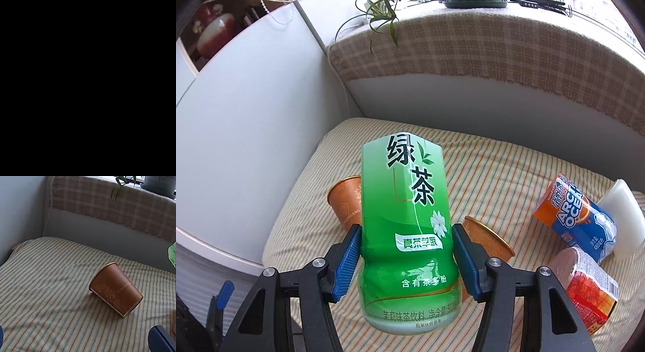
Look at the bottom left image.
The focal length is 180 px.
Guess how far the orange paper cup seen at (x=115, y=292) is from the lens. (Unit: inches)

It's roughly 11.5 inches from the lens.

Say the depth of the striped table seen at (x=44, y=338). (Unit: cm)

Roughly 25.0 centimetres.

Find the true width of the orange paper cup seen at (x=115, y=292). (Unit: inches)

roughly 2.3 inches

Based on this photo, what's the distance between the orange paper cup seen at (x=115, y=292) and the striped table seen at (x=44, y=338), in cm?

approx 13.8 centimetres

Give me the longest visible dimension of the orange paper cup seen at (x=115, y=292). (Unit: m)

around 0.089 metres

